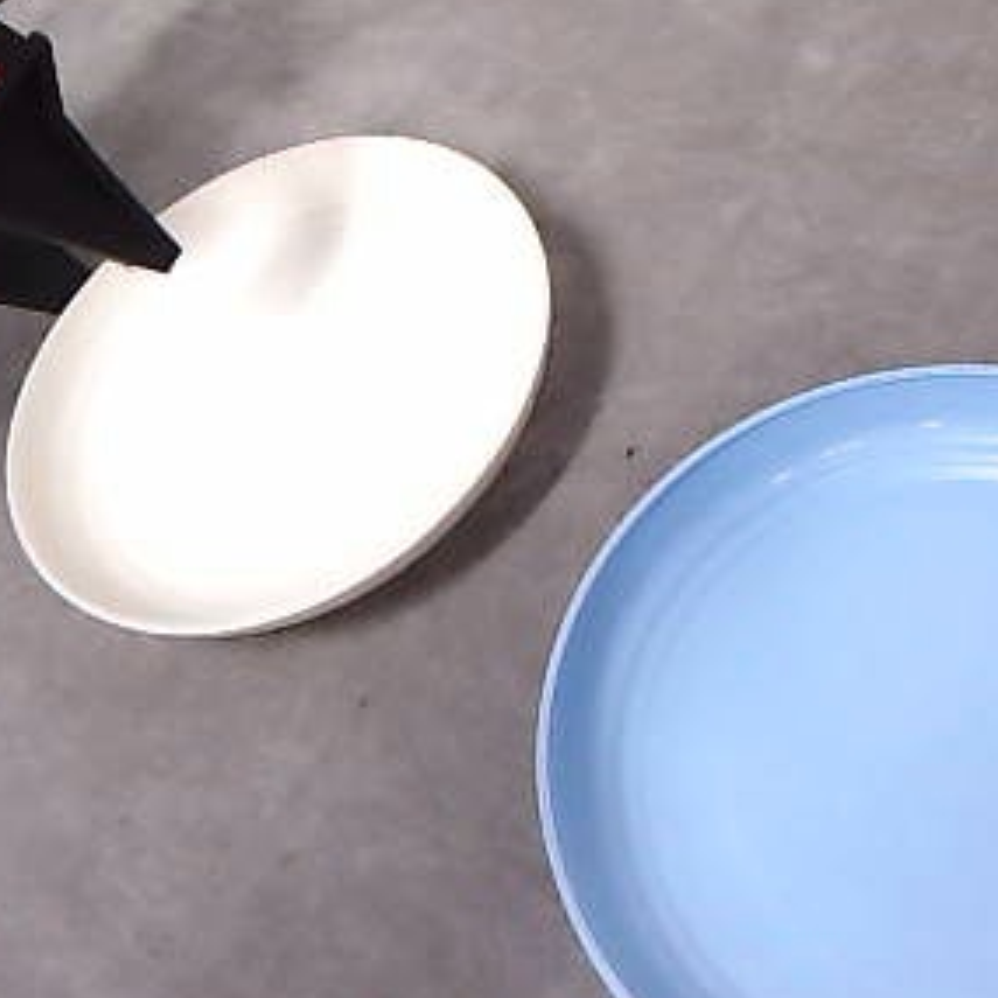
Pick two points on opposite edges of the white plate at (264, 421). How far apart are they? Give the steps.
Real span ≈ 19.5 cm
Edges: (61, 590), (510, 189)
Span in pixels = √((510 − 61)² + (590 − 189)²) = 602 px
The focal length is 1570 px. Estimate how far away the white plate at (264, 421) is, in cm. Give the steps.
Depth = focal length × real span ÷ span in pixels = 1570 × 19.5 ÷ 602 = 50.9 cm
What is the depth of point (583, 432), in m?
0.491
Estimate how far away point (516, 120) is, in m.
0.589
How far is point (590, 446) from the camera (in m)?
0.487
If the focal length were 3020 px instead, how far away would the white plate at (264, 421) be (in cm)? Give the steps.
Depth = focal length × real span ÷ span in pixels = 3020 × 19.5 ÷ 602 = 97.8 cm
